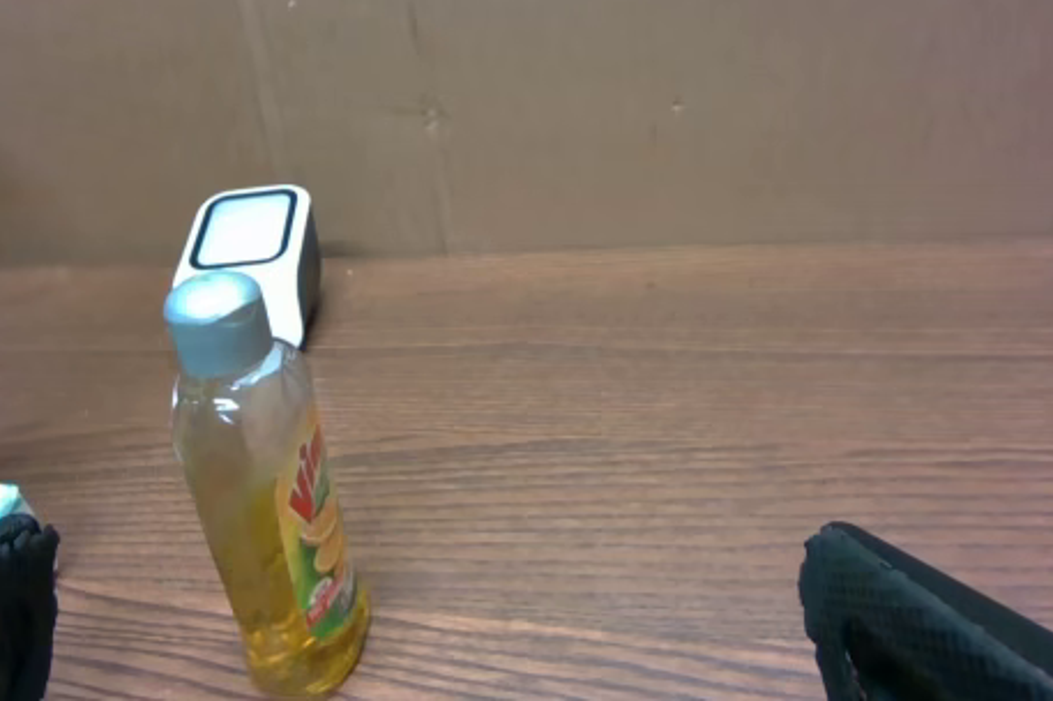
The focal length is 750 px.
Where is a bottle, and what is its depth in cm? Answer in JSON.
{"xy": [247, 423], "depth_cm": 24.2}
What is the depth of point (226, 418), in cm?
24.0
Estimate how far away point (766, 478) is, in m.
0.359
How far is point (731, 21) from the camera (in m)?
0.531
